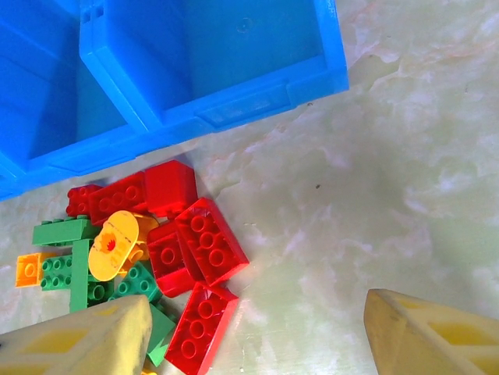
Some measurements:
Splitting the photo down the middle, which half would be wrong to throw away if the small green plastic brick located at column 58, row 267 is needed, left or right? left
Hand placement for shoving the small green plastic brick located at column 58, row 267 away from the gripper: right or left side of it, from the camera's view? right
If this photo were printed on thin paper and viewed from the front, which side would the orange-yellow brick located at column 28, row 273 be on, right or left? left
